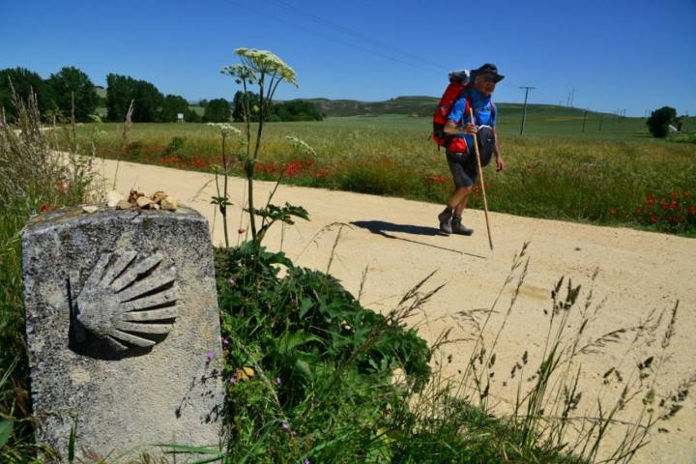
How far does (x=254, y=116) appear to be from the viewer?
11.1 feet

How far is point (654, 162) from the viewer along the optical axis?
1402 cm

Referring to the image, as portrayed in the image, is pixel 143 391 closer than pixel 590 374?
Yes

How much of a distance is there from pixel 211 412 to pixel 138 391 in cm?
32

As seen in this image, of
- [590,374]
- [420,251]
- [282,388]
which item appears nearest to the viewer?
[282,388]

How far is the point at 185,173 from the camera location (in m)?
13.0

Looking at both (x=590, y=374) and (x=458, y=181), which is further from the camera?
(x=458, y=181)

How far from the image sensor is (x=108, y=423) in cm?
199

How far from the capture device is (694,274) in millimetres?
5449

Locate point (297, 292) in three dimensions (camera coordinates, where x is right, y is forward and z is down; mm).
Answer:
(-290, 2904, 345)

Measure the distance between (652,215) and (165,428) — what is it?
7.97 meters

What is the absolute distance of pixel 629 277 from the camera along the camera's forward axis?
5305mm

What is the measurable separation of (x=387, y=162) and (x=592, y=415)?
8.35 meters

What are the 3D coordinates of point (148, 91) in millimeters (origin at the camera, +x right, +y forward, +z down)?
(-28794, 73312, -20288)

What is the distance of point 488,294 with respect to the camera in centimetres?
472

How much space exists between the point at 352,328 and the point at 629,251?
15.8 feet

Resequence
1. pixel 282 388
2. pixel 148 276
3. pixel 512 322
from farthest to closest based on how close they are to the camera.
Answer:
pixel 512 322, pixel 282 388, pixel 148 276

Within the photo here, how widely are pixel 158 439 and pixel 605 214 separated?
7772 millimetres

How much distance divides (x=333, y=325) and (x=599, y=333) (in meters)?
2.41

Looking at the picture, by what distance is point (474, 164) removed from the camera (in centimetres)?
659

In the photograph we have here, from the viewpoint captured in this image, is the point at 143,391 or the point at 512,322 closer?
the point at 143,391

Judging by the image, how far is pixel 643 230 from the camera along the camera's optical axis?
7.49 metres

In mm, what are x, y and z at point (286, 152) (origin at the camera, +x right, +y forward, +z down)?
(-1850, 15320, -2404)
